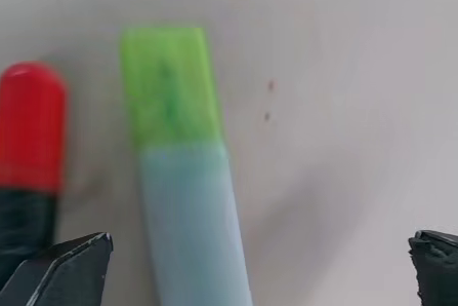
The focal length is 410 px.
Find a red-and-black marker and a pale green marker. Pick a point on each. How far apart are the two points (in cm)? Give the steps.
Red-and-black marker: at (22, 175), depth ≈ 9.5 cm
Pale green marker: at (193, 226), depth ≈ 10.8 cm
Gap across the image ≈ 4.2 cm
Depth gap = 10.8 - 9.5 = 1.3 cm
Total distance = sqrt(gap across the image^2 + depth gap^2) = sqrt(4.2^2 + 1.3^2) = 4.4 cm
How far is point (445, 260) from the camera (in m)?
0.082
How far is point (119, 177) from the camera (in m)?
0.114
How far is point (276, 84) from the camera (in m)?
0.140
